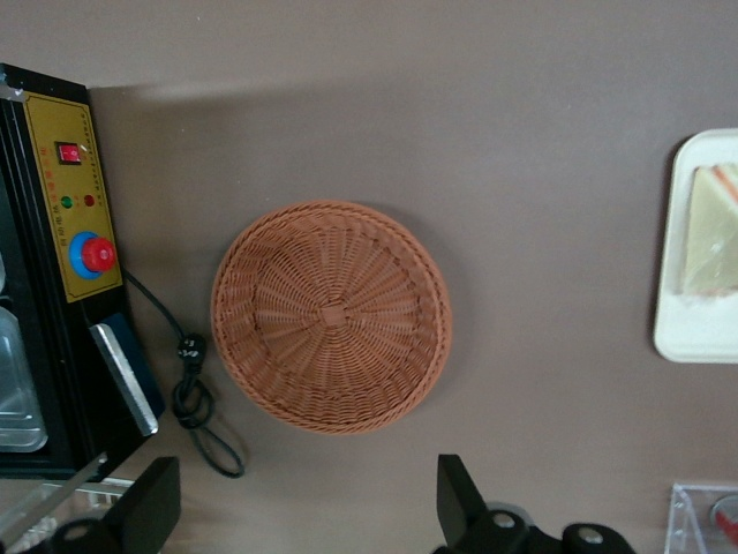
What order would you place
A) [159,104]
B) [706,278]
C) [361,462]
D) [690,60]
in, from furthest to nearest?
[361,462] > [159,104] > [706,278] > [690,60]

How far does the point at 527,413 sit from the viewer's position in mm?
584

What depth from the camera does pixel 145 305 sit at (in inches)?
24.60

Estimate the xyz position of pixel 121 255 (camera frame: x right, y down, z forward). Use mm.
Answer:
(-346, -38, 613)

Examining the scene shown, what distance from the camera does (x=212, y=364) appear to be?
0.629 meters

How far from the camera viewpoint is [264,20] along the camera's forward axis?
52.5cm

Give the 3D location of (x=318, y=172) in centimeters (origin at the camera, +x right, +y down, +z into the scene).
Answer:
(-6.6, -13.7, 55.3)

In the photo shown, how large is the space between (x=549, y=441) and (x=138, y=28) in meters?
0.738

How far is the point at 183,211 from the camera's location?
588mm

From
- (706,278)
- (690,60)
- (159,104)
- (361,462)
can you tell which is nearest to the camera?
(690,60)

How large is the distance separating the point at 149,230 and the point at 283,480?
403 millimetres

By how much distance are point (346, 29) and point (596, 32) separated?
0.906 feet

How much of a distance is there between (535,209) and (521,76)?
5.90 inches

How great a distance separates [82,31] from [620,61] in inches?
25.26

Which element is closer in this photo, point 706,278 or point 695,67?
point 695,67

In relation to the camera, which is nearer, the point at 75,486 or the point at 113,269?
the point at 75,486

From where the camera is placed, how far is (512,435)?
1.945 ft

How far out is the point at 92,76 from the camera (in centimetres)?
56.6

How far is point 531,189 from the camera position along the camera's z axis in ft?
1.722

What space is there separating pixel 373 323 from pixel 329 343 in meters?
0.065

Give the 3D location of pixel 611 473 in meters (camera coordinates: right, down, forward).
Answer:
(0.316, 0.251, 0.585)

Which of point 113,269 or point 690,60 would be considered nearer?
point 690,60

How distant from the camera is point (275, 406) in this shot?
0.565 metres
